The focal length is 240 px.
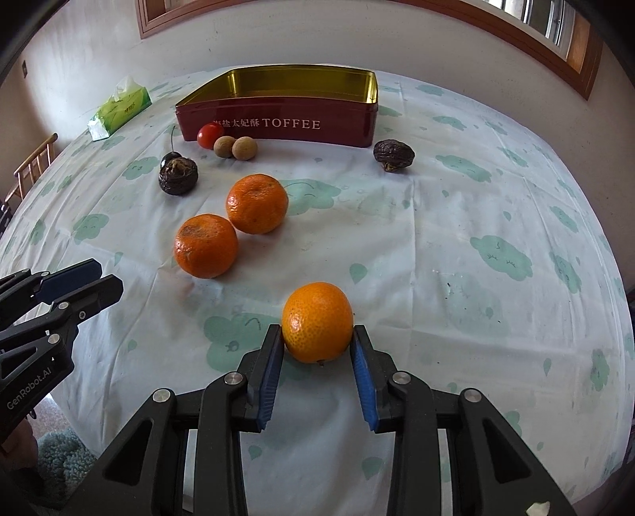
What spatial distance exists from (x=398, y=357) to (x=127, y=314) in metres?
0.180

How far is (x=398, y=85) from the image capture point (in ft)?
1.228

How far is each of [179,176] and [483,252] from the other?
26.2 centimetres

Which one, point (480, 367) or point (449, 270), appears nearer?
point (480, 367)

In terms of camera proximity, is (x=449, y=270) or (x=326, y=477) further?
(x=449, y=270)

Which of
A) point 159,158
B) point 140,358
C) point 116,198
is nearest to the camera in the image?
point 140,358

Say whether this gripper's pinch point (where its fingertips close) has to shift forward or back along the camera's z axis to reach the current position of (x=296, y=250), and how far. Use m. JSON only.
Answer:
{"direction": "forward", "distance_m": 0.032}

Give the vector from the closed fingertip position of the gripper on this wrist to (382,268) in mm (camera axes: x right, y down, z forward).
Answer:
(42, -37, 25)

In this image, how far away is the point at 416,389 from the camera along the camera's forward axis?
0.227 feet

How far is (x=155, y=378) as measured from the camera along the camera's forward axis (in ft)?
0.372

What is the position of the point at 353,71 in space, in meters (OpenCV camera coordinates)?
(0.055, -0.296, 0.273)

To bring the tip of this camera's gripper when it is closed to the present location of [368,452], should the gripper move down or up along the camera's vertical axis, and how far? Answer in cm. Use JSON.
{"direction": "down", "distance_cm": 5.8}

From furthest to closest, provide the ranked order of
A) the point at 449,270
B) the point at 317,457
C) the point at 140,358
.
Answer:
the point at 449,270 > the point at 140,358 > the point at 317,457

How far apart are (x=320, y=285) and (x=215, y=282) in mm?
73

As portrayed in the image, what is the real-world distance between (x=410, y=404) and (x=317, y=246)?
11.8cm

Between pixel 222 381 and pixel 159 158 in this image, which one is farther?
pixel 159 158

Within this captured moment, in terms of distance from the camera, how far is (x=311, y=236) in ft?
0.547

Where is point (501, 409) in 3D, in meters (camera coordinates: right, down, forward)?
(0.118, 0.089, 0.103)

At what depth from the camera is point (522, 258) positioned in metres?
0.162

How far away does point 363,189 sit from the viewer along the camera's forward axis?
0.631 ft

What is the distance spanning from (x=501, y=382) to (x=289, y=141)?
28.5cm

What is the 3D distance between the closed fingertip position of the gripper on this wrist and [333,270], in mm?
44

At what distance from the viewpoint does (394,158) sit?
19.2cm

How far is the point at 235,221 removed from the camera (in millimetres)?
149

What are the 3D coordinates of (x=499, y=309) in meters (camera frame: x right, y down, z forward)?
(0.133, 0.029, 0.139)

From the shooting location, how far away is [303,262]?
0.156m

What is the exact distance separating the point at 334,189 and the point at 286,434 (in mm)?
177
